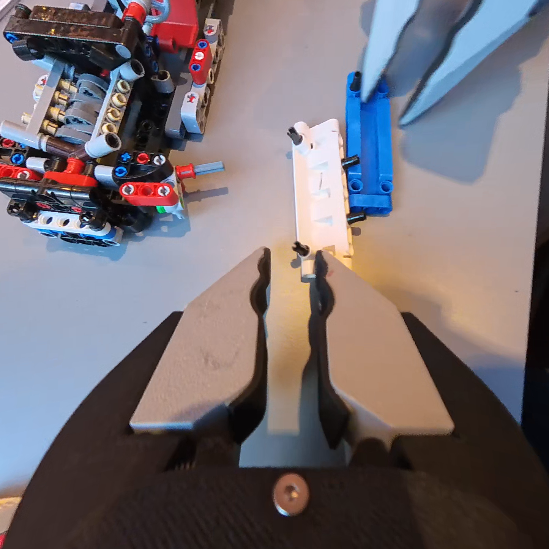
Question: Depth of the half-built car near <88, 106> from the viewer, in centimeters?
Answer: 15.2 cm

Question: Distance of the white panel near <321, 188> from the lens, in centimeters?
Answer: 16.3 cm

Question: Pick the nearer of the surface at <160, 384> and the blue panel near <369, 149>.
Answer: the surface at <160, 384>

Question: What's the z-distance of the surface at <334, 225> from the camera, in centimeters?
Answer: 15.5 cm

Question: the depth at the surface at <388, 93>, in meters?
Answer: 0.187 m

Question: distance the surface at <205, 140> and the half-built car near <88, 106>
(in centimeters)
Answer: 5.7 cm

